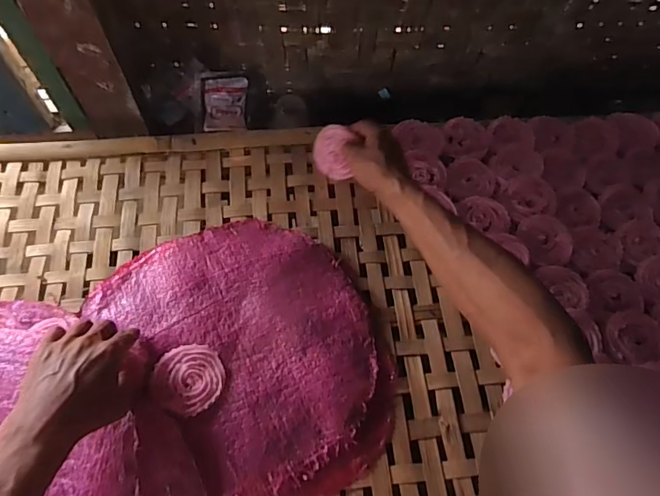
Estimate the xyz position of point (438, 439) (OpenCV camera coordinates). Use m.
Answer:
(0.118, 0.208, 0.506)

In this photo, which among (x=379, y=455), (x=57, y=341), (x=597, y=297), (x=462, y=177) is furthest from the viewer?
(x=462, y=177)

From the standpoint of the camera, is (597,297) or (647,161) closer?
(597,297)

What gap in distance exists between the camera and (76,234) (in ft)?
1.96

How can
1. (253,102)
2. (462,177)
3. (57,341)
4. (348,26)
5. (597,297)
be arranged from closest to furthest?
(57,341)
(597,297)
(462,177)
(348,26)
(253,102)

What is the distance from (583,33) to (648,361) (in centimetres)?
55.0

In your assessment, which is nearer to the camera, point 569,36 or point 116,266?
point 116,266

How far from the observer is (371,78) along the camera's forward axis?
83.7 cm

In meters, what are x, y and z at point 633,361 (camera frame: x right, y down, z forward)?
(0.355, 0.132, 0.541)

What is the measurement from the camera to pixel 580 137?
0.68 metres

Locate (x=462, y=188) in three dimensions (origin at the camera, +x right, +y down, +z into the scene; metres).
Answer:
(0.187, -0.083, 0.653)

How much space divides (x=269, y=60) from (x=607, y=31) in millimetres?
566

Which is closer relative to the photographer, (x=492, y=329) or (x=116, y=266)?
(x=492, y=329)

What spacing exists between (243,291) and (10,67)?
1.543 ft

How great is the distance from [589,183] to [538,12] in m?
0.29

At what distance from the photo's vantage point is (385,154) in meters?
0.54

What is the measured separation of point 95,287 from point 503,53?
2.425ft

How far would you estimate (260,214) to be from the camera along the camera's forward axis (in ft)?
2.05

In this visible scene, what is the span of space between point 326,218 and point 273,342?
18.5 cm

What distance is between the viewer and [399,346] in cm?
55.3

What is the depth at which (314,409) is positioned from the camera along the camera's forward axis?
1.654 feet

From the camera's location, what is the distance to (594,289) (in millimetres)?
580

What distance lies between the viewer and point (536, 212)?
2.054 ft
